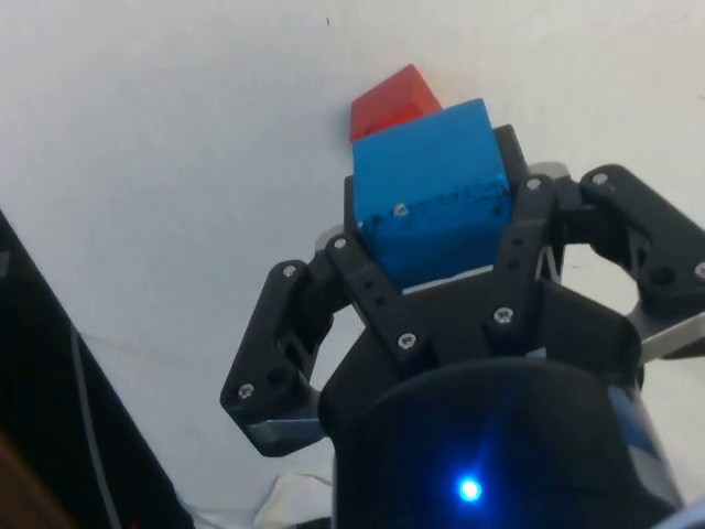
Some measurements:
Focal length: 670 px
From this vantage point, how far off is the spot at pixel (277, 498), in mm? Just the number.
795
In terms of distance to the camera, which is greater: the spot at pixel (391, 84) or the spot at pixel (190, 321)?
spot at pixel (190, 321)
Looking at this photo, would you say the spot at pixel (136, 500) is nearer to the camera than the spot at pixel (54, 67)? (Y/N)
N
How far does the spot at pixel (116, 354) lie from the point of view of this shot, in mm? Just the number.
660
